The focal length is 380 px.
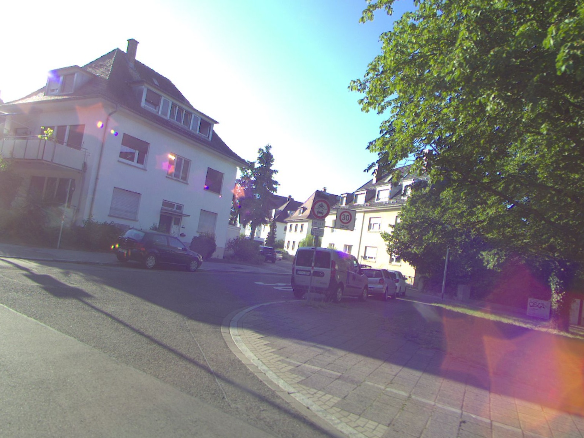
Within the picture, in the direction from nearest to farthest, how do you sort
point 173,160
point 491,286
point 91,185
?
point 91,185
point 173,160
point 491,286

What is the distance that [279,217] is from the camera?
255ft

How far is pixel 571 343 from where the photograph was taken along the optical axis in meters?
12.9

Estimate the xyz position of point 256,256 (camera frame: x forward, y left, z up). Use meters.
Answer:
(29.02, 2.71, -2.80)

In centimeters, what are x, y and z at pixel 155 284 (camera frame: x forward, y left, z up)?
(1046, 382, -177)

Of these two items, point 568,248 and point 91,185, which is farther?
point 91,185

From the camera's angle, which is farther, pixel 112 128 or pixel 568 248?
pixel 112 128

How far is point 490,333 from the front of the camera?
11621mm

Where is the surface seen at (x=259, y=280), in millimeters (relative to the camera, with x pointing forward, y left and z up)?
(17771, 1521, -2796)

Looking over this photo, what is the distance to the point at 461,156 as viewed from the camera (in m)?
8.21

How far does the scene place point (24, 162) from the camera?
17.5 meters

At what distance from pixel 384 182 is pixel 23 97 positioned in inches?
1480

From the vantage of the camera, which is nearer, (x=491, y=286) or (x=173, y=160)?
(x=173, y=160)

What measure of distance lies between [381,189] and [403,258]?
1458cm

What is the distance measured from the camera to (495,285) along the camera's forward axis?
25.8 metres

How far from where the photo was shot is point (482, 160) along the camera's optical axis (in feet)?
29.9

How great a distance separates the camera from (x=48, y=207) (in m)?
15.6

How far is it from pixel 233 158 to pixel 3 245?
1521 cm

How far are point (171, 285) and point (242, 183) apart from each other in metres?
23.4

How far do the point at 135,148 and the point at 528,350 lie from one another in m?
19.0

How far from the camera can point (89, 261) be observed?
13.7 meters

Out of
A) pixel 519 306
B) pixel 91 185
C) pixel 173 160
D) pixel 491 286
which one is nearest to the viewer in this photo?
pixel 91 185

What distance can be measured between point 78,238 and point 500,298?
25779 millimetres
